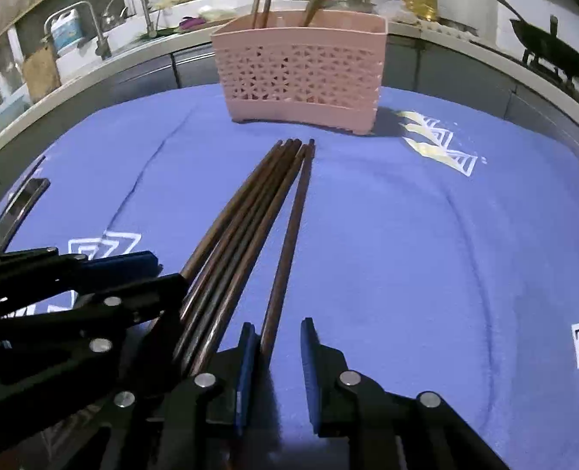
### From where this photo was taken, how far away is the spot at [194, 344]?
Around 116 millimeters.

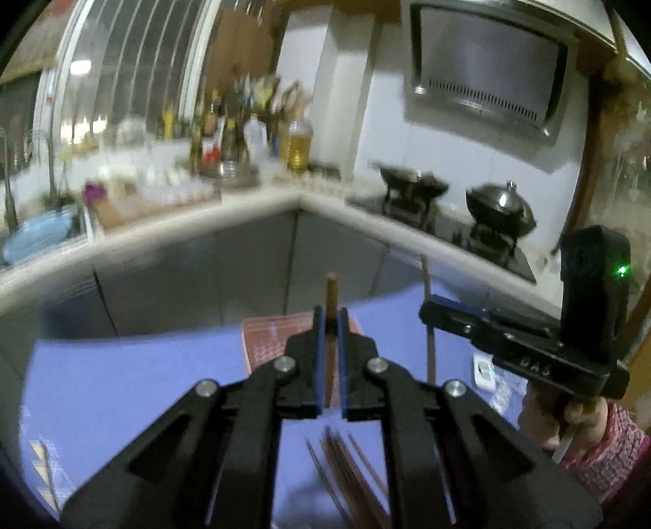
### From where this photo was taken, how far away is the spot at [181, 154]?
Around 902 millimeters.

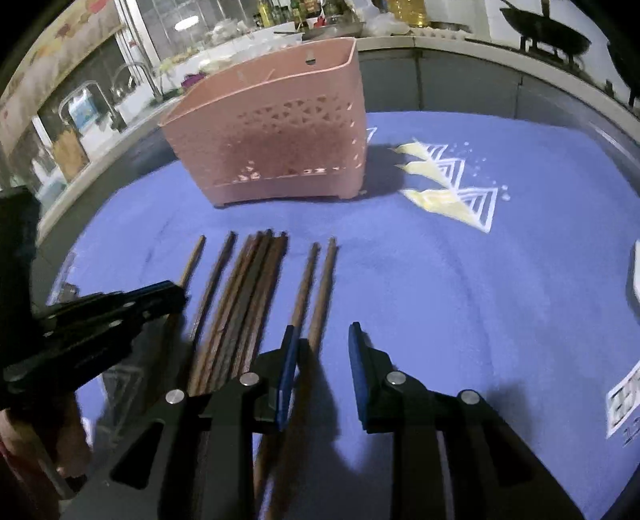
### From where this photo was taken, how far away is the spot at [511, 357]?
Around 99 millimeters.

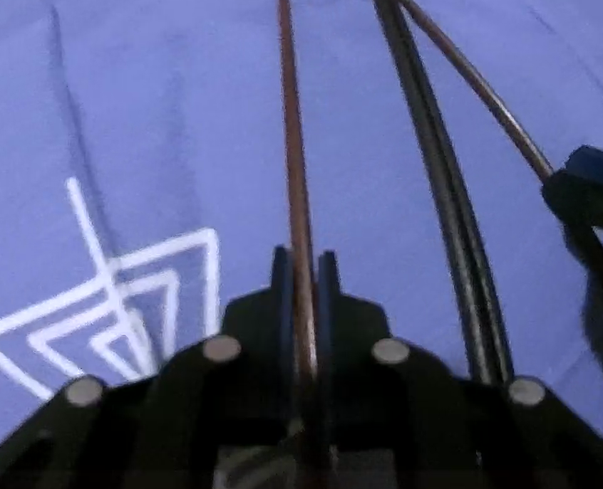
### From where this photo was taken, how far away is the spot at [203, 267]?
Around 128 millimeters.

